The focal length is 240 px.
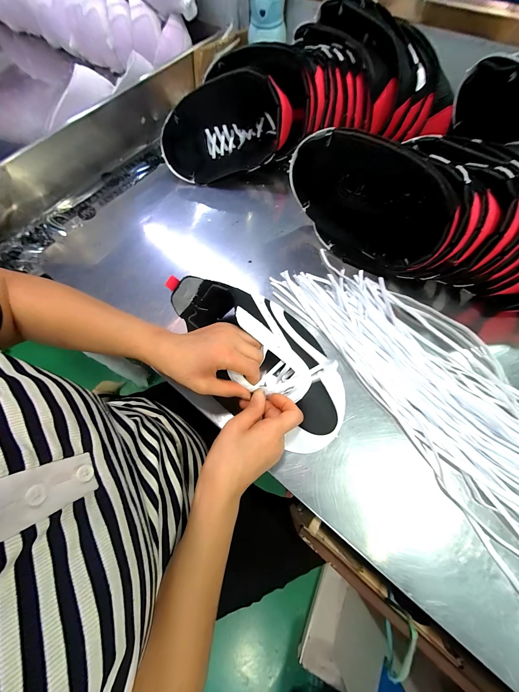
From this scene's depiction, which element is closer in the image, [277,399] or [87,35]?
[277,399]

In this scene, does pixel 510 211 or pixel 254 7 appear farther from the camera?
pixel 254 7

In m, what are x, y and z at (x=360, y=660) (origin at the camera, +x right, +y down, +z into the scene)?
(0.316, 0.980, 0.762)

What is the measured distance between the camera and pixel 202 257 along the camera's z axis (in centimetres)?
51.4

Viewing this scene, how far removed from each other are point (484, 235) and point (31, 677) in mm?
525

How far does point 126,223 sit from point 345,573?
0.69 metres

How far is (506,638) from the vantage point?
24.8 centimetres

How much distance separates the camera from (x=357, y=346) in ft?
1.19

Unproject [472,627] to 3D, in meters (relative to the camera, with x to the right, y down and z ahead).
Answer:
(0.221, 0.291, 0.253)

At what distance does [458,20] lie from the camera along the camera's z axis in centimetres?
41.9

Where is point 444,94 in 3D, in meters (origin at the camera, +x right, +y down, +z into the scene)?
(0.300, -0.408, 0.397)

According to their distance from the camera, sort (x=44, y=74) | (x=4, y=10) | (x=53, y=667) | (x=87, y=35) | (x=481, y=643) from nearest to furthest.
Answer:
(x=53, y=667)
(x=481, y=643)
(x=87, y=35)
(x=4, y=10)
(x=44, y=74)

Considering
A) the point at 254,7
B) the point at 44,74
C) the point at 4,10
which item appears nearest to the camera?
the point at 254,7

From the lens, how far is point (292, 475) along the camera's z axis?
1.011ft

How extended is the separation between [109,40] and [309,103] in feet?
1.89

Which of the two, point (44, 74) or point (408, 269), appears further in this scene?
point (44, 74)

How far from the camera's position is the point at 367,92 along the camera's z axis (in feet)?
1.34

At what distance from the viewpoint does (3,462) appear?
0.476ft

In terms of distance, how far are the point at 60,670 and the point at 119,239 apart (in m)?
0.58

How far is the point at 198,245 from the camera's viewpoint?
0.51 meters

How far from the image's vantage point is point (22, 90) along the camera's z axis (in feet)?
3.63

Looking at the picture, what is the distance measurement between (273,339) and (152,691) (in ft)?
1.03

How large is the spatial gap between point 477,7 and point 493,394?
63.8cm
